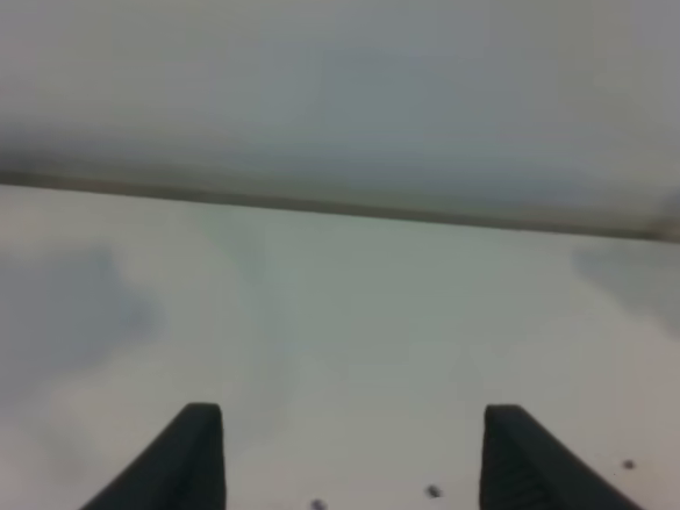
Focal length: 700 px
Prompt: Is it the spot at <177, 491> or the spot at <338, 338> that's closer to the camera?
Response: spot at <177, 491>

Prompt: What is the depth value of the spot at <156, 480> in centimeters? Digits only.
Response: 9.2

Prompt: Find which of the spot at <629, 329> and the spot at <101, 93> lies farther from the camera.
Response: spot at <629, 329>

Prompt: In this photo, does the spot at <122, 27> lie less than 20 centimeters from the point the shot was taken from? (Y/N)
Response: N

Prompt: the spot at <131, 20> further than 80 centimeters from cam
(Y/N)
Response: N

Prompt: How much is the distance from the spot at <156, 480> to the spot at <338, 338> in centimeters? Digits only.
Response: 31.8

